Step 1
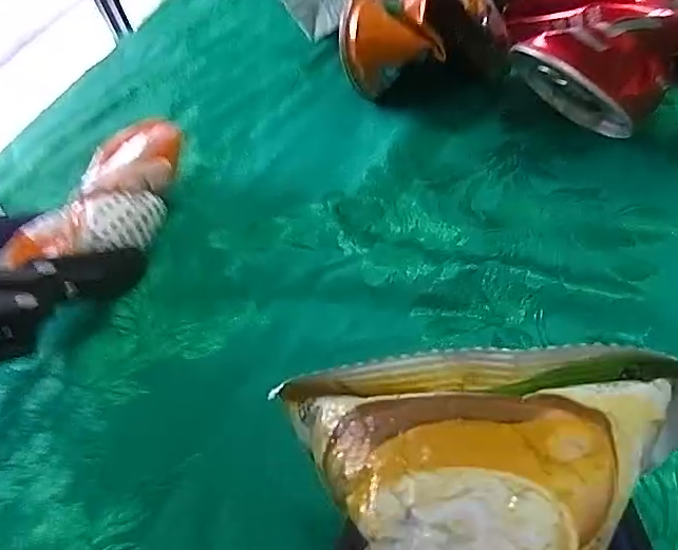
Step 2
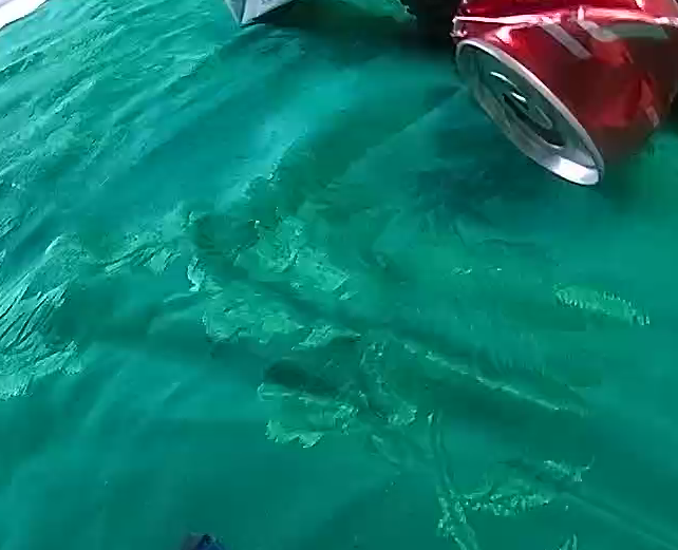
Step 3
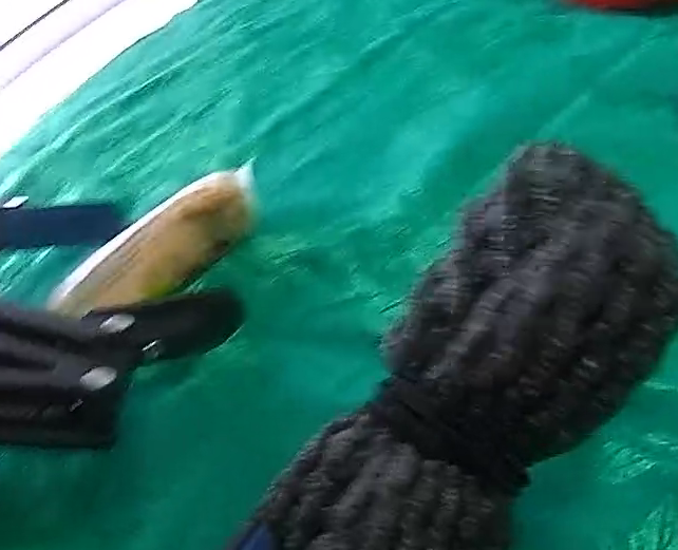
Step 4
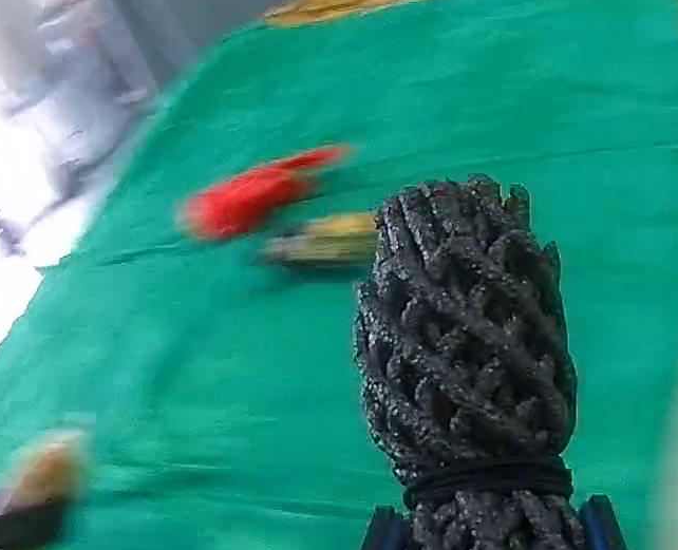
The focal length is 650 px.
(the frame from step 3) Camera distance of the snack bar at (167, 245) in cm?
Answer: around 21.9 cm
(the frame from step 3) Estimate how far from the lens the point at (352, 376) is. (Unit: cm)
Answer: around 17.5 cm
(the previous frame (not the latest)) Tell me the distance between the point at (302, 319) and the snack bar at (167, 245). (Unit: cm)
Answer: around 5.9 cm
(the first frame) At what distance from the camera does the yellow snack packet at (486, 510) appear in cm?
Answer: around 8.5 cm
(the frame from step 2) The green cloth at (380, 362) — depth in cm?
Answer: around 14.1 cm
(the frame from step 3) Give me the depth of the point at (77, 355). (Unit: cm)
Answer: around 15.5 cm
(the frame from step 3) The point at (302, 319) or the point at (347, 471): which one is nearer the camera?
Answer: the point at (347, 471)
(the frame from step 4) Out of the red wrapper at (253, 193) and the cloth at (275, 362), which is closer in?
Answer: the cloth
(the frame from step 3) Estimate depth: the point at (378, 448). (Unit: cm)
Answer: around 12.2 cm
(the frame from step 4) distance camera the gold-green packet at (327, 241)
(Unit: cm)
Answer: around 38.9 cm
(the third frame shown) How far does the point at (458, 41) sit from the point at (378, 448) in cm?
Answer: around 23.5 cm
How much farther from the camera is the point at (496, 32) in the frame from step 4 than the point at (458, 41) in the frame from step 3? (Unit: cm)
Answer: 27.8 cm
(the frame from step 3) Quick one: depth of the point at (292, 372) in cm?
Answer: around 18.3 cm
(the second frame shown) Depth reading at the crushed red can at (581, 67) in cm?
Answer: around 14.3 cm
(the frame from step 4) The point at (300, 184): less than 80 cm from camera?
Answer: yes
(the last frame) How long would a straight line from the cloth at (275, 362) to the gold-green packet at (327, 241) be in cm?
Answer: around 8.3 cm
